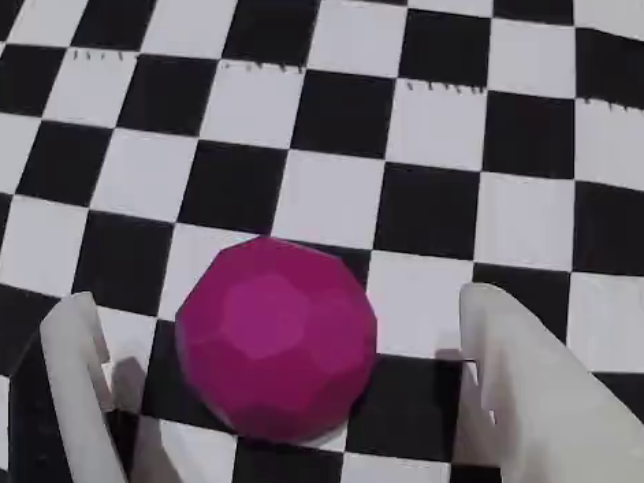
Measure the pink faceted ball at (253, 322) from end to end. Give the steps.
Physical size ≈ 3.1 cm
Edges: (197, 285), (358, 392)
Size in pixels = √((358 − 197)² + (392 − 285)²) = 193 px
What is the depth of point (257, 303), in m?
0.109
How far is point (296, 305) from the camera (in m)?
0.109
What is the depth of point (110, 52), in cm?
16.3
